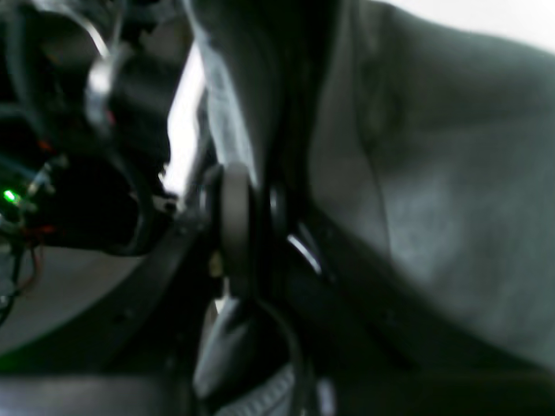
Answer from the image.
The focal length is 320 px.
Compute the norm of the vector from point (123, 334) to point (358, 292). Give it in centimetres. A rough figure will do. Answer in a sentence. From point (123, 334) to point (358, 292) it is 4 centimetres.
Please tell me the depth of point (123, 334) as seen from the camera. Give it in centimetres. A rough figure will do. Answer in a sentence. In this image, the depth of point (123, 334) is roughly 5 centimetres.
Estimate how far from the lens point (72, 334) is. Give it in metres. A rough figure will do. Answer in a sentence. The depth of point (72, 334) is 0.05 metres.
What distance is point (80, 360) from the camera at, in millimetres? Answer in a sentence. The range from the camera to point (80, 360) is 46 millimetres.
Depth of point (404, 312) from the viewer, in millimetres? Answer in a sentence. From the viewpoint of this photo, point (404, 312) is 61 millimetres away.
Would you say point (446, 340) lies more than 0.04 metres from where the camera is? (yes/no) yes
